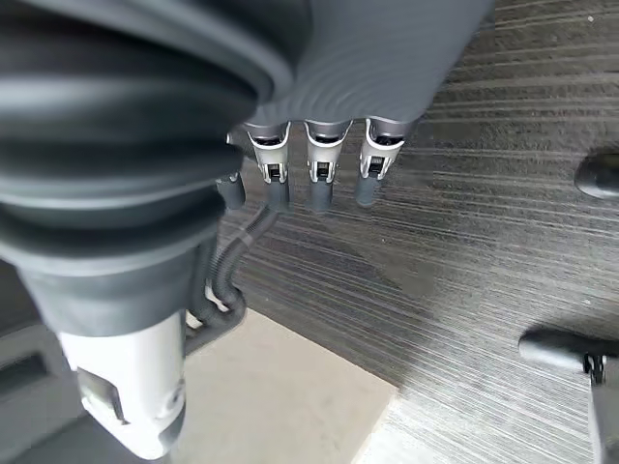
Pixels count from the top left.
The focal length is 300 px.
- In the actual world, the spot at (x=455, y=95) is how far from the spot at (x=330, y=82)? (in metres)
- about 0.61 meters
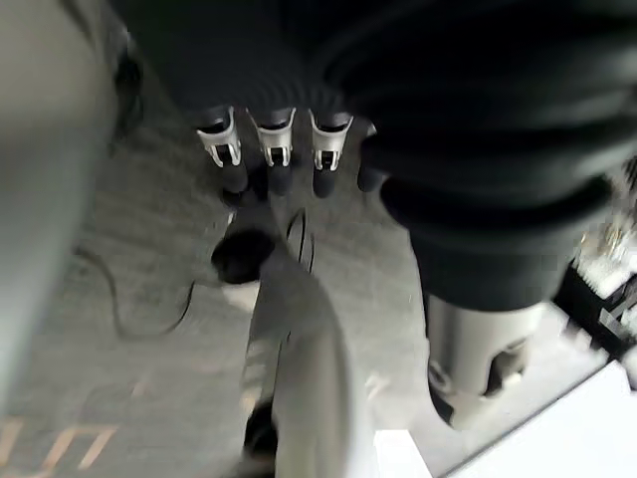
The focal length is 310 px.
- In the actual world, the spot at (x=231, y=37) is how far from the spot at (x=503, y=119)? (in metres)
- about 0.05 meters
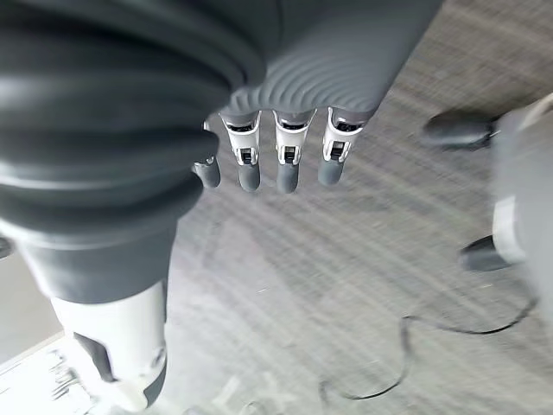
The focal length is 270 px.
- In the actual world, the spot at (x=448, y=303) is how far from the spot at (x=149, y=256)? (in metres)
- about 0.77 meters
